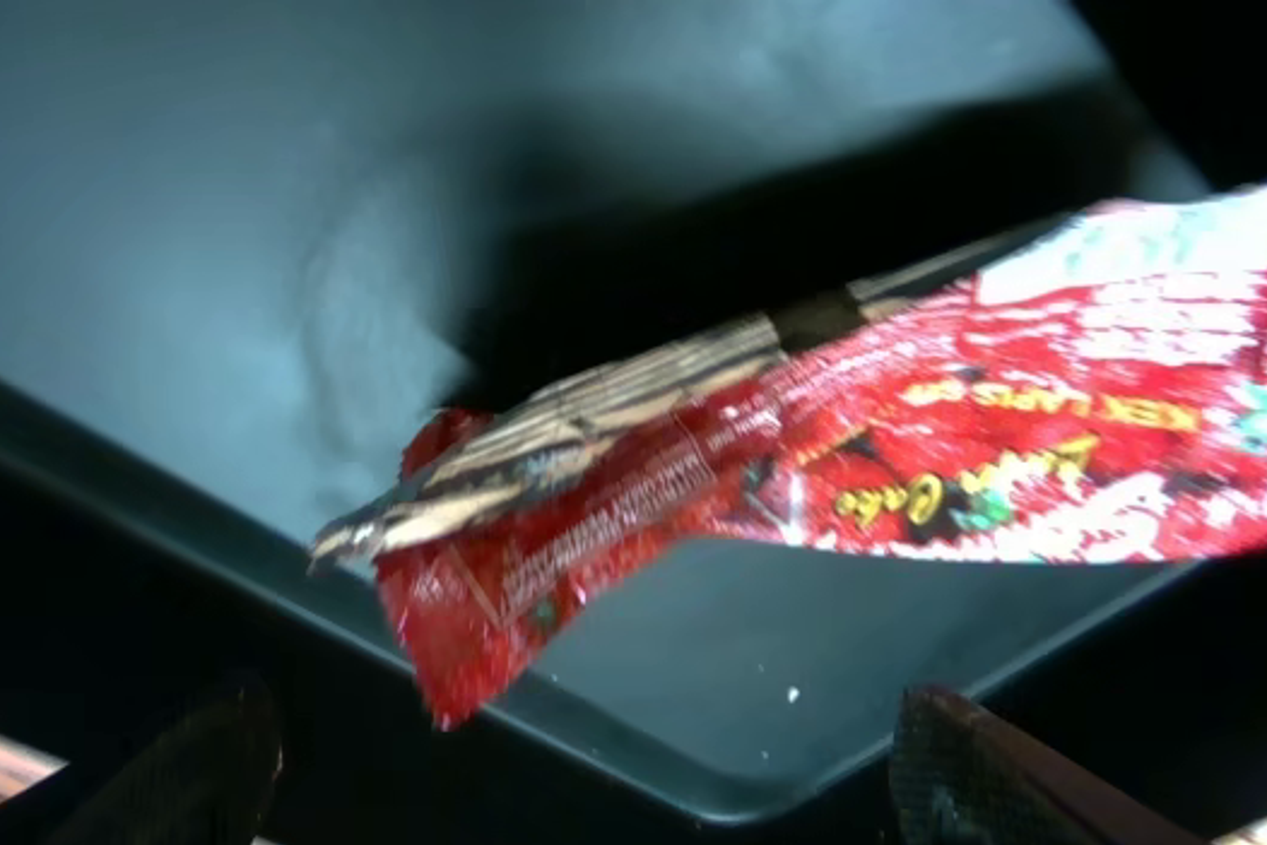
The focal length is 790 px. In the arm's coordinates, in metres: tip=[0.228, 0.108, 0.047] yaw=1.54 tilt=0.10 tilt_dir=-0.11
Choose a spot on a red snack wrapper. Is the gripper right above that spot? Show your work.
Red snack wrapper: at (1070, 420)
Spot straight below the gripper: (581, 641)
Offset right in the image ≈ 0.068 m
Offset up in the image ≈ 0.024 m
Image right, in the arm's axes = (cos(yaw), sin(yaw)) = (cos(1.54), sin(1.54)) = (0.031, 1.000)
Image up, in the arm's axes = (-sin(yaw), cos(yaw)) = (-1.000, 0.031)
Move = offset right × image right + offset up × image up = 0.068 × (0.031, 1.000) + 0.024 × (-1.000, 0.031) = (-0.022, 0.069) m
Goal = tip + move = (0.228, 0.108) + (-0.022, 0.069) = (0.206, 0.177) m
Length of the move = √((-0.022)² + 0.069²) = 0.072 m
Lined up (within 0.02 m)? 0.072 ≥ 0.02, so no
